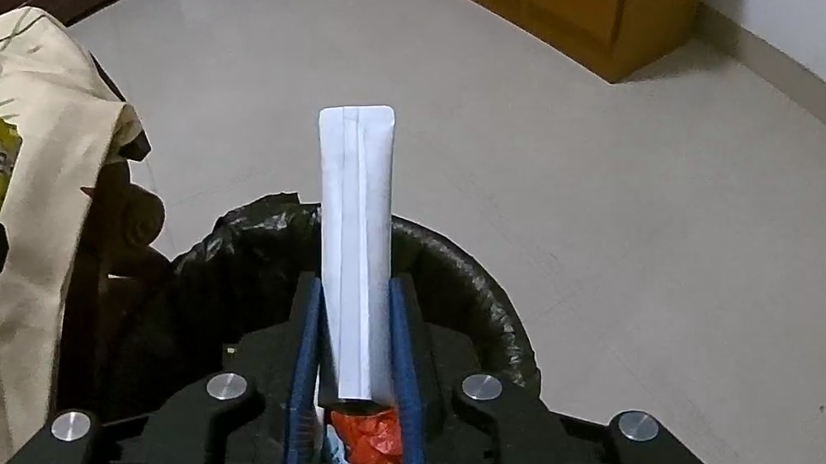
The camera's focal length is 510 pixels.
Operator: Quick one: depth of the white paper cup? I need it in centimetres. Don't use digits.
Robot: can't see any white paper cup
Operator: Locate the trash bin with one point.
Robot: 464,293
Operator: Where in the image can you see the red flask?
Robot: no red flask in view
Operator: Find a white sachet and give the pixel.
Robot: 357,244
